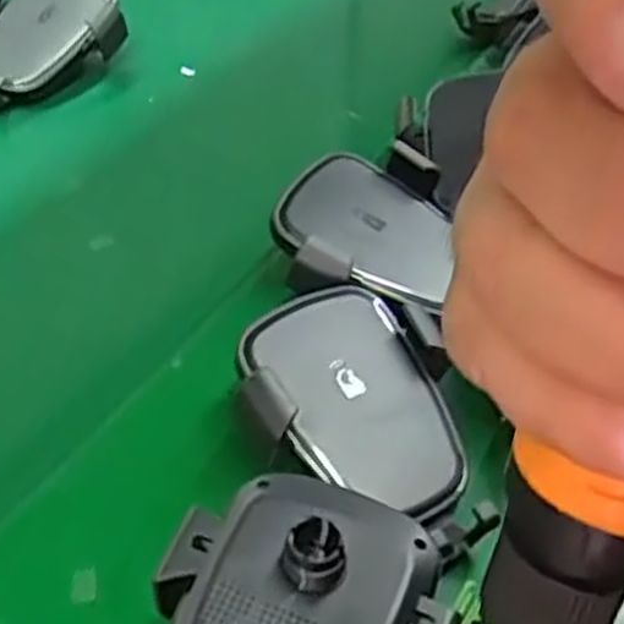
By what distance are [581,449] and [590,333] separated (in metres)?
0.021

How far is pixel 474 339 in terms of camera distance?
169 millimetres

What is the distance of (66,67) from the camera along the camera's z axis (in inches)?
22.49

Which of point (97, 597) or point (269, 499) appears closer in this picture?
point (269, 499)

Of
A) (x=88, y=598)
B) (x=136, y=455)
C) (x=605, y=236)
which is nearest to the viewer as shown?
(x=605, y=236)

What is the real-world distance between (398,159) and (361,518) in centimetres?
20.8

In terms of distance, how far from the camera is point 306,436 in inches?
14.44

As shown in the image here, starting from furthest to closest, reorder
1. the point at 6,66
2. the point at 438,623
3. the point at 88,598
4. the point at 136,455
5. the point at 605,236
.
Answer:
the point at 6,66 → the point at 136,455 → the point at 88,598 → the point at 438,623 → the point at 605,236

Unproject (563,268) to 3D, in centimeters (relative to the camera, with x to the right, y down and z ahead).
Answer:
(3.9, -0.7, 14.8)

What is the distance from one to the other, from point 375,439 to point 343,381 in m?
0.027

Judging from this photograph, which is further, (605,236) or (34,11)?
(34,11)

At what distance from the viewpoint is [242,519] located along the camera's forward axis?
0.308 metres

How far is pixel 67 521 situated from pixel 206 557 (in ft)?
0.327

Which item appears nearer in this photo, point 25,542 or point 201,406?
point 25,542

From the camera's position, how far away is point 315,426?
370 millimetres

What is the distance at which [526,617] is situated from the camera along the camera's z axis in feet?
0.639

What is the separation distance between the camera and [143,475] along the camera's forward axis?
391 millimetres

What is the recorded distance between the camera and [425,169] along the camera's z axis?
1.521 feet

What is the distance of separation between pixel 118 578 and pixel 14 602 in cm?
3.8

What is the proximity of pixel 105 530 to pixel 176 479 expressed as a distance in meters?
0.035

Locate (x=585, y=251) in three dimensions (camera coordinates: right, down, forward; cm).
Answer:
(4.1, -0.9, 14.4)

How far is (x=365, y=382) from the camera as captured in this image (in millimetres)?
389

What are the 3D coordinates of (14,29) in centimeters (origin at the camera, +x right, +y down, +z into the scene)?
(-18.4, -17.4, 57.3)
